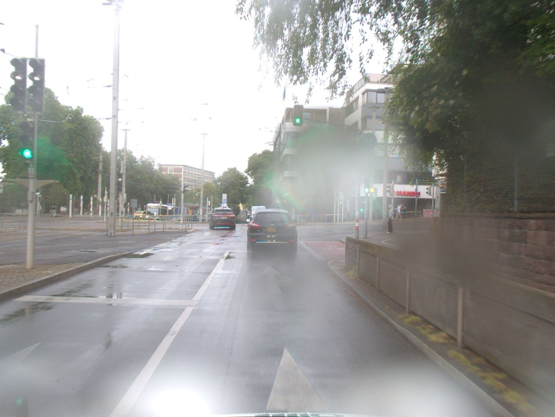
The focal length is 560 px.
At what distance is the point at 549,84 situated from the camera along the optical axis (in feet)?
30.3

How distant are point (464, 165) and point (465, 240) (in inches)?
68.2

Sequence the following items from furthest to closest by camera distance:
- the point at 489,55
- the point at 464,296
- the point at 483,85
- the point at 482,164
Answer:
1. the point at 482,164
2. the point at 483,85
3. the point at 489,55
4. the point at 464,296

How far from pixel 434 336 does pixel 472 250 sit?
6.47 metres

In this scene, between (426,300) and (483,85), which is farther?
(483,85)

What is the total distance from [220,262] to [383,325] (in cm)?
835

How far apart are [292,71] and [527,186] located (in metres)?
4.83

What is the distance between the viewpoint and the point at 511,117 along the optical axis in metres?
10.4

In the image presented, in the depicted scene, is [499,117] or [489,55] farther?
[499,117]

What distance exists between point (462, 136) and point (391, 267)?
4.74 metres

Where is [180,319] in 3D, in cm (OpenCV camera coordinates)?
(-127, 138, 729)

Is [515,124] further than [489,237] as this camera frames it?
No

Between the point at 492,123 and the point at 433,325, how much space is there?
20.9 feet

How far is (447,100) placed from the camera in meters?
10.8

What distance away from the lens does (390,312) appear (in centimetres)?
799

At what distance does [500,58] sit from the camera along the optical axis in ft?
37.9

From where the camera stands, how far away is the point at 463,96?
1065 cm

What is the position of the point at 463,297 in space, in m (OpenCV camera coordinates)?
(1.98, 0.91, 6.01)

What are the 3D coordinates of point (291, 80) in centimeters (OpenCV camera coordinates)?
(34, -292, 1345)

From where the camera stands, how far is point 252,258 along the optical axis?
16.7 metres

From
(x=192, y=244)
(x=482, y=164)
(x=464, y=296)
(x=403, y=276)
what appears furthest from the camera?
(x=192, y=244)

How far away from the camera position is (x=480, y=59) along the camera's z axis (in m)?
10.6

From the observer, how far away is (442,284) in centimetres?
677
